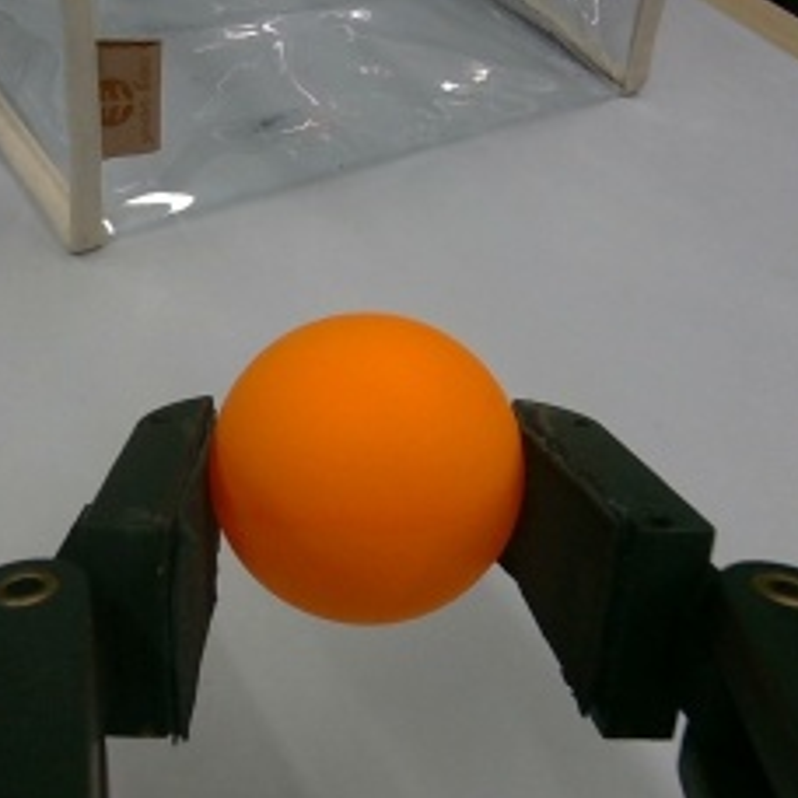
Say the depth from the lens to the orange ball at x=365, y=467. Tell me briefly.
Around 7.1cm.
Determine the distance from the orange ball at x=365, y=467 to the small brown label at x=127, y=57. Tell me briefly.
approx 16.1cm
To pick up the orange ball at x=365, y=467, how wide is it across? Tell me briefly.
3.3cm, roughly.
